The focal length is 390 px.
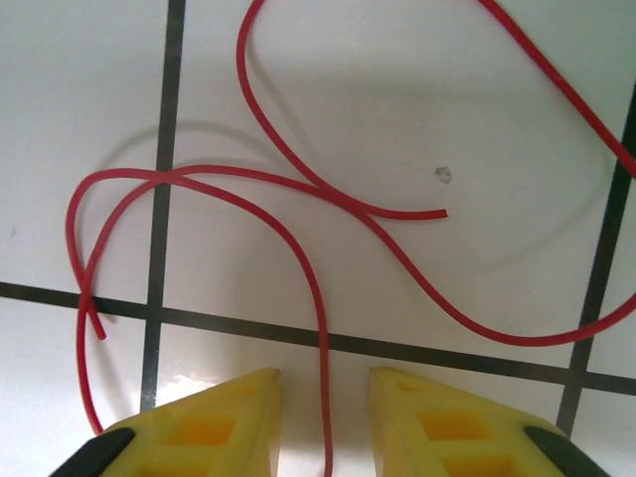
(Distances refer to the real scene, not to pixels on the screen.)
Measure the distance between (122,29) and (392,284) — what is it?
0.083 metres

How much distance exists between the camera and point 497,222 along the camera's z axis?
0.279ft

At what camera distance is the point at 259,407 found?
0.071 meters

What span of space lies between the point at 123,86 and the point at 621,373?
12.9cm

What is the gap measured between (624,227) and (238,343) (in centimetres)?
9.0

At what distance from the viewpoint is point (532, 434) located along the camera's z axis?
0.200 ft

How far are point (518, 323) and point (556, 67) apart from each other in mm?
55

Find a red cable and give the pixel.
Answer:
(320,299)

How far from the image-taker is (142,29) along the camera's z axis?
0.281 feet

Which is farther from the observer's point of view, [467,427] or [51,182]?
[51,182]

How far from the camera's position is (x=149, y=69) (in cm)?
8.7

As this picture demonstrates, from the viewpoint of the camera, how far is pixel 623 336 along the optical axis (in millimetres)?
86

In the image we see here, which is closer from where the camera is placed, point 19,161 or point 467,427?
point 467,427

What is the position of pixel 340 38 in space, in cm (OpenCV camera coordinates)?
(0.5, -4.3, 8.3)

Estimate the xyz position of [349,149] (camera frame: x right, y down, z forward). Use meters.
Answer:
(0.007, -0.020, 0.086)

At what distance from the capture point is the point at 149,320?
0.095 m

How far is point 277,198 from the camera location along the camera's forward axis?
0.290 ft
